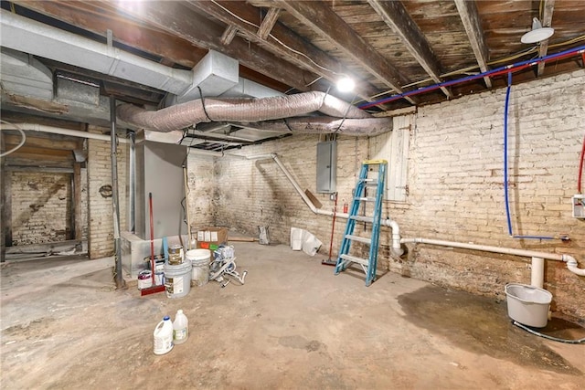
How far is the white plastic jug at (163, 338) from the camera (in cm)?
183.0
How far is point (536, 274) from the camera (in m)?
2.428
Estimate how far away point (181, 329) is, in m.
1.967
